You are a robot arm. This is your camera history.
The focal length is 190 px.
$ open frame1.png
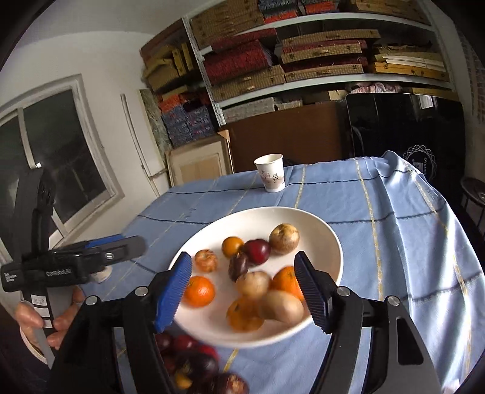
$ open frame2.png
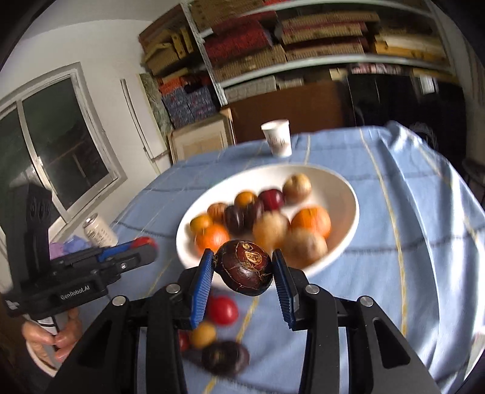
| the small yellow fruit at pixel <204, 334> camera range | 0.142m |
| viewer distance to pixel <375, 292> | 0.136m |
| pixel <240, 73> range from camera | 1.058m |
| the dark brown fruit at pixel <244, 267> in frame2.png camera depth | 0.108m |
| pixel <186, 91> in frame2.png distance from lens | 1.372m |
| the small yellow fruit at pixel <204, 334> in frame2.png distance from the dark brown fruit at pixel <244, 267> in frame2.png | 0.097m |
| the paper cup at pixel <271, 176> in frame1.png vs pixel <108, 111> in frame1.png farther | Pixel <108, 111> in frame1.png |
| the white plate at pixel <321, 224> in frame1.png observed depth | 0.265m |
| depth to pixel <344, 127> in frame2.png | 1.004m |
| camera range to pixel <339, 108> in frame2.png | 0.949m |
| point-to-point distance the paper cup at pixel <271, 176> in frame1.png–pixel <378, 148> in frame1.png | 0.898m |
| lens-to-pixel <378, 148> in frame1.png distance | 0.869m |
